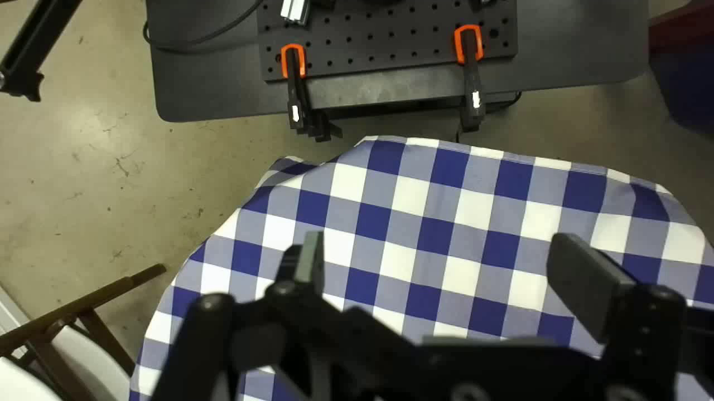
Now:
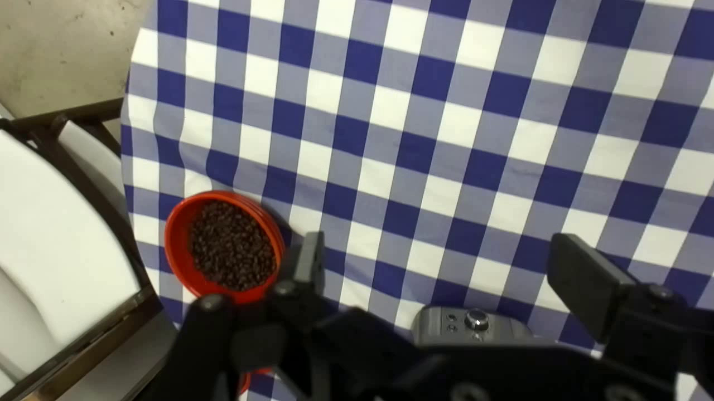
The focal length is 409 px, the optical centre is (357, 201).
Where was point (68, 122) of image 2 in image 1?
[65, 327]
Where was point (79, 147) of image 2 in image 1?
[72, 350]
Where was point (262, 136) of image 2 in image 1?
out of view
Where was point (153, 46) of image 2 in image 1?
[167, 330]
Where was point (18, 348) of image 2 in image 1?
out of view
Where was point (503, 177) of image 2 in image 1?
out of view
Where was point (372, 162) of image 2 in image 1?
out of view
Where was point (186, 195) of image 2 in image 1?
out of view
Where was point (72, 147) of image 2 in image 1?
[65, 350]
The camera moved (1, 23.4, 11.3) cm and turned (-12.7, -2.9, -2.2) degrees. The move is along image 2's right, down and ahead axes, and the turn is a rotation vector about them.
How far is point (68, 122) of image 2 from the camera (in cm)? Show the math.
Same point in image 1: (65, 327)
Lens distortion: small
Corrected for the turn = (65, 327) rotated by (12.7, 2.9, 2.2) degrees = (103, 220)
Parallax in y = 220 - 122 = 98 px
Pixels from centre = 220 - 201 = 19 px
Depth = (focal length * move down - pixels from centre * move ahead) / parallax = (409 * 23.4 - 19 * 11.3) / 98 = (9570.6 - 214.7) / 98 = 9355.9 / 98 = 95.5 cm
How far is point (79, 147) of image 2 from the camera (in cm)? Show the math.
Same point in image 1: (72, 350)
Lens distortion: small
Corrected for the turn = (72, 350) rotated by (12.7, 2.9, 2.2) degrees = (111, 241)
Parallax in y = 241 - 147 = 94 px
Pixels from centre = 241 - 201 = 40 px
Depth = (focal length * move down - pixels from centre * move ahead) / parallax = (409 * 23.4 - 40 * 11.3) / 94 = (9570.6 - 452) / 94 = 9118.6 / 94 = 97.0 cm
